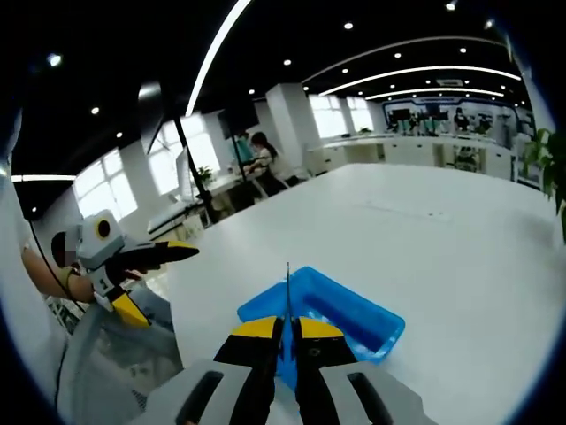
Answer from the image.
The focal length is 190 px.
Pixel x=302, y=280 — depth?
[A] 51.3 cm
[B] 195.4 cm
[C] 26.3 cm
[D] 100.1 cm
[C]
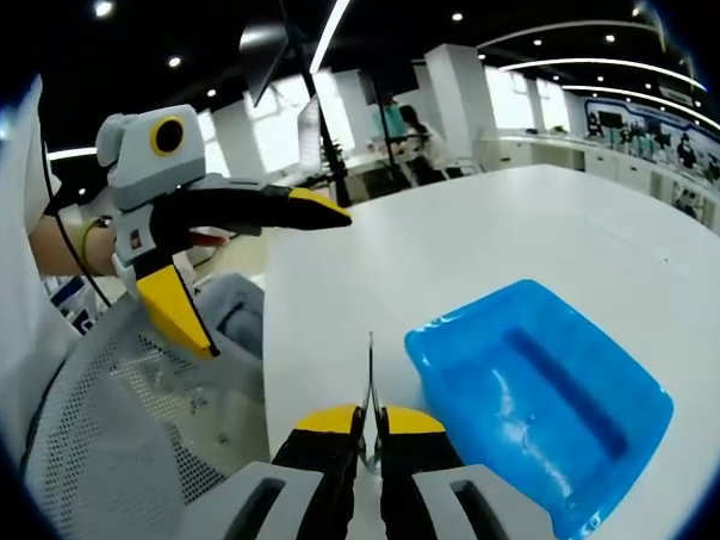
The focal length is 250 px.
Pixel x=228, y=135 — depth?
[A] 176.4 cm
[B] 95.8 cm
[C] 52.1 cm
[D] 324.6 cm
[D]
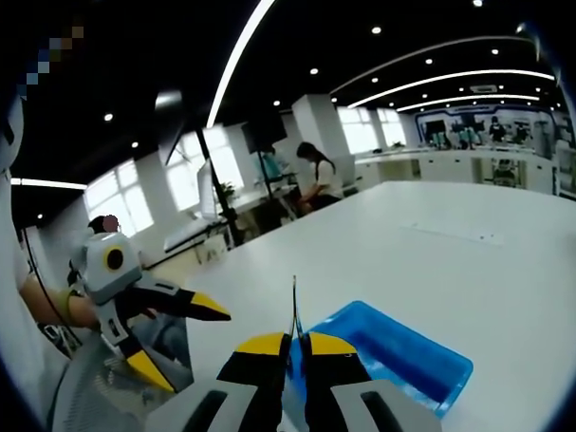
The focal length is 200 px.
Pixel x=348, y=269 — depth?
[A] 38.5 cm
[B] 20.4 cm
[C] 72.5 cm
[A]
